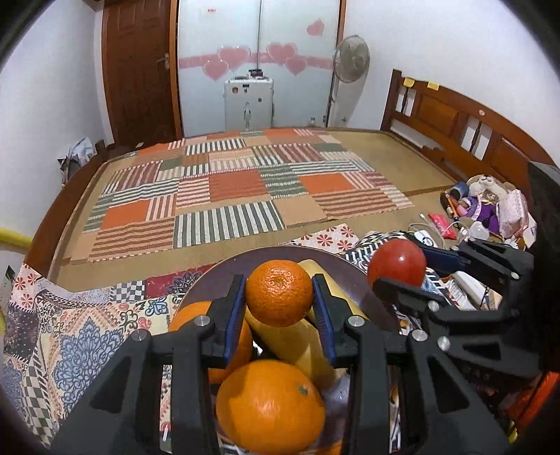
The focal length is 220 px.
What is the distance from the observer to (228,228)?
0.540 m

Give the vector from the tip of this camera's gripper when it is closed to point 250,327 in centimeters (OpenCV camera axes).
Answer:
(-2.3, 4.2, 1.8)

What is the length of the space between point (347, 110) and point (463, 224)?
1622mm

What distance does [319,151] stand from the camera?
0.945m

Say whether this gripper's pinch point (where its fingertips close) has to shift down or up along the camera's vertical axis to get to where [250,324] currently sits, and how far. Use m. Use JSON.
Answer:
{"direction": "down", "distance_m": 0.040}

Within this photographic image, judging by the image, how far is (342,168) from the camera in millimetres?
830

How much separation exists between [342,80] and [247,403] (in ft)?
6.073

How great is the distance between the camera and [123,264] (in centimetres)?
42.5

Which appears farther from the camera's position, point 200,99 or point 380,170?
point 200,99

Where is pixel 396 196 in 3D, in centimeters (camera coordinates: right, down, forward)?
(43.4, -11.0, 71.8)

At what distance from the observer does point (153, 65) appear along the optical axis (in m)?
1.507

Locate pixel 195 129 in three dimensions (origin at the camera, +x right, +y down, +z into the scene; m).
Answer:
(-0.770, -0.871, 1.709)

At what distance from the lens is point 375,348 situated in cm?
6.1

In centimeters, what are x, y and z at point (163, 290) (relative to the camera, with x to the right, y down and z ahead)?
(-24.9, 13.8, 39.3)

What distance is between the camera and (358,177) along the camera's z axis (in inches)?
30.89

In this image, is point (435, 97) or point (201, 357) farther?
point (435, 97)

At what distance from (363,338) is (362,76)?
1.983 m

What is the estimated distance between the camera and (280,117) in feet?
6.192

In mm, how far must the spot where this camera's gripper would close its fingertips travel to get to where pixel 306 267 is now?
55

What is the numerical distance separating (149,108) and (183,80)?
78.6 cm

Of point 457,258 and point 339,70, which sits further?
point 339,70

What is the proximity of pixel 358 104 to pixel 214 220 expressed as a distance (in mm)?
1755

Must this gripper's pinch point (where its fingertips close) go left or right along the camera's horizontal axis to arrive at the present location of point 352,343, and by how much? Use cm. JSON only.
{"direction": "right", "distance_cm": 2.7}

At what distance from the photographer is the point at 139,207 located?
0.587 meters

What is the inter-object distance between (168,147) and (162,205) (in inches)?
20.38

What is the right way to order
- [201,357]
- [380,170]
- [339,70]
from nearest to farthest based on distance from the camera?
[201,357]
[380,170]
[339,70]

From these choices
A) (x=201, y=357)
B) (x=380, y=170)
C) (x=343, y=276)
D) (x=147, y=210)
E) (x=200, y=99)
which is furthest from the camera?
(x=200, y=99)
